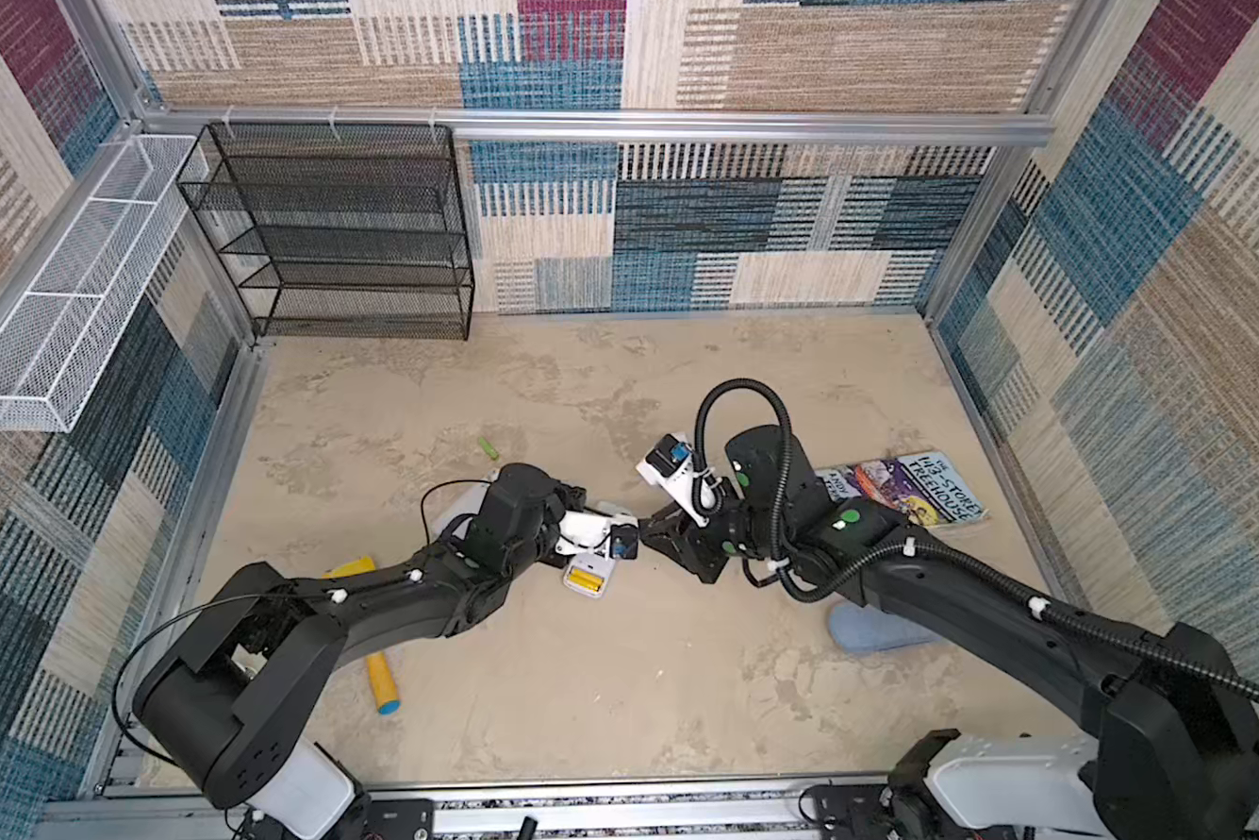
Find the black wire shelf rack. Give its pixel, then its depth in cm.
(321, 230), 113.0 cm
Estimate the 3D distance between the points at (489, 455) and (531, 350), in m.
0.23
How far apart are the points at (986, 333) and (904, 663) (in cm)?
55.9
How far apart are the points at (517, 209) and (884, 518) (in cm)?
72.8
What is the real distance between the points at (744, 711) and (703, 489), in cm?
30.7
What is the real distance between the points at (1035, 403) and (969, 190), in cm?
33.9
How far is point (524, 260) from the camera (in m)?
1.19
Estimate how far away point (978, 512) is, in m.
0.95
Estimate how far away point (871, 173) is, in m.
1.08
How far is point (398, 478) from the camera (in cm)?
103.5
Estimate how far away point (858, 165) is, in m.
1.07
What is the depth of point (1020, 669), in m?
0.49
